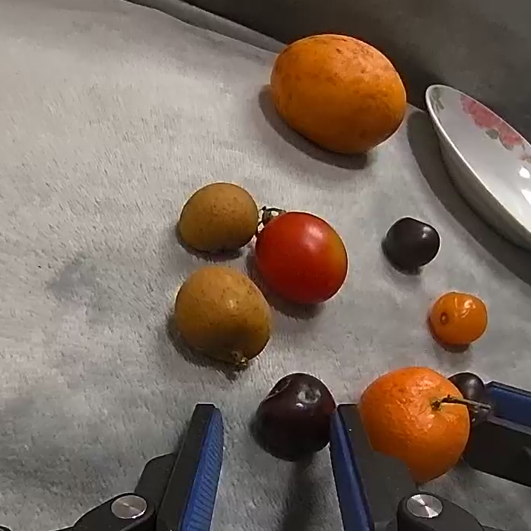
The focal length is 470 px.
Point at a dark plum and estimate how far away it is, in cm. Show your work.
Position in the image: (296, 415)
Edge pixels: (285, 459), (303, 374)
Span in pixels = sqrt((303 - 285)^2 + (459 - 374)^2) = 87 px
Actual span: about 2.5 cm
Depth = focal length * actual span / span in pixels = 470 * 2.5 / 87 = 13.5 cm
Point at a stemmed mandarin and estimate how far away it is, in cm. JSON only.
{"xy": [413, 419], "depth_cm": 12.7}
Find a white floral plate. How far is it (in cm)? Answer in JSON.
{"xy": [514, 180], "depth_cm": 35.2}
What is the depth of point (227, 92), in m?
0.231
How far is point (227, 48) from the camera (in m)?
0.263
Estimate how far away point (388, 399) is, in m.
0.132
